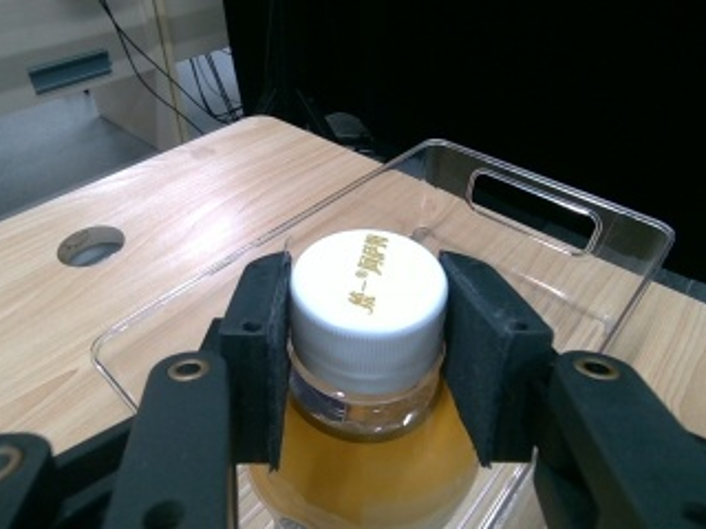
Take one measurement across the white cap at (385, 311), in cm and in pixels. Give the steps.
True size ≈ 2.7 cm
Edge pixels: (292, 311), (442, 311)
Size in pixels = 442 - 292 = 150 px
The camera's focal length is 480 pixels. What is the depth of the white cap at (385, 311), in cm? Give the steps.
Depth = focal length × true size / size in pixels = 480 × 2.7 / 150 = 8.6 cm
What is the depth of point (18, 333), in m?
0.302
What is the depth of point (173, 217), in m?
0.395
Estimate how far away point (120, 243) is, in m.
0.369
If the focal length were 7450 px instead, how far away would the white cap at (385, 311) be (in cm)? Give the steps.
Depth = focal length × true size / size in pixels = 7450 × 2.7 / 150 = 134.1 cm
